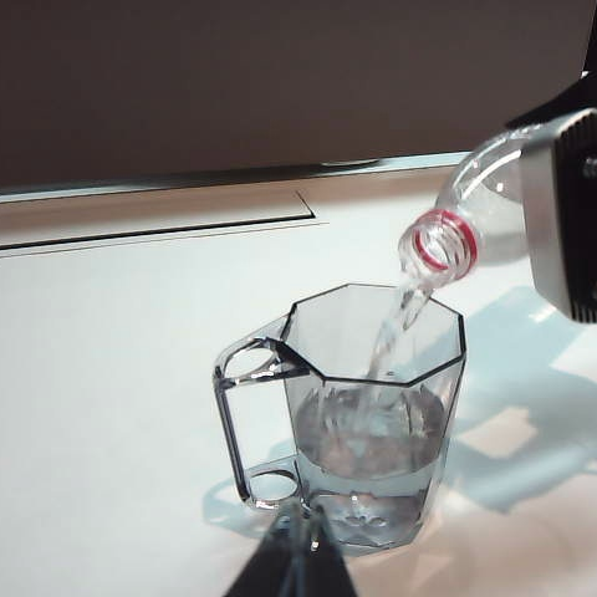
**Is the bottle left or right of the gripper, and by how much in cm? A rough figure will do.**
right by 6 centimeters

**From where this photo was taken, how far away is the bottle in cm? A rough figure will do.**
roughly 24 centimeters

